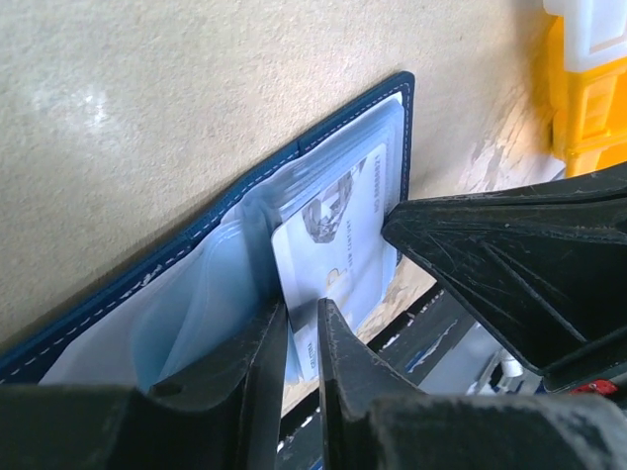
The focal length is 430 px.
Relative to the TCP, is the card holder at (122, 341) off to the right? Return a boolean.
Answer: false
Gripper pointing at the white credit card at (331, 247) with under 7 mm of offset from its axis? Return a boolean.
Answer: false
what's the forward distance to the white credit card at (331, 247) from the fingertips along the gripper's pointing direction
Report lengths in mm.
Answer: Something like 15 mm.
